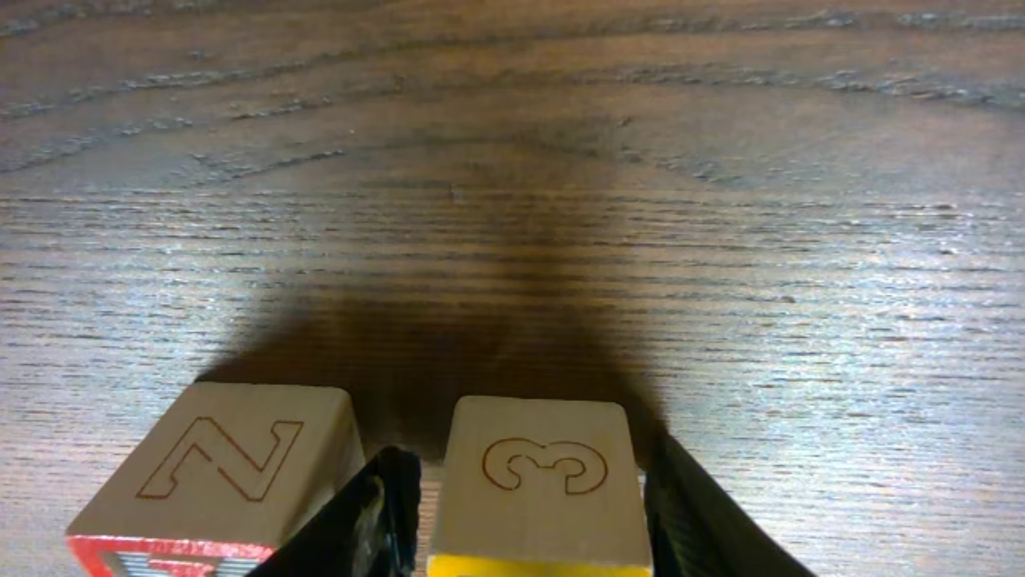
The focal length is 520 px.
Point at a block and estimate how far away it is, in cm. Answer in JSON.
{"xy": [538, 502], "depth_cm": 7.3}
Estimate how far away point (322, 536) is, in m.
0.064
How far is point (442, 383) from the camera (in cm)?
9.1
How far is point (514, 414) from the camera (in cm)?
8.7
